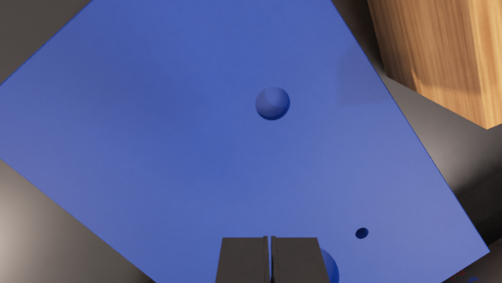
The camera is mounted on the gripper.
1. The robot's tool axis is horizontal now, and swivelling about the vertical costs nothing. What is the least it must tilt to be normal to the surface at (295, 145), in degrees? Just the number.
90
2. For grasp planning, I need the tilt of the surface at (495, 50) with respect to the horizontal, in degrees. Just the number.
0
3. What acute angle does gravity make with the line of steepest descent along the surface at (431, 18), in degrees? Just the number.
0
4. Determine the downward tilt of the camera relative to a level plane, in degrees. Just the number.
66
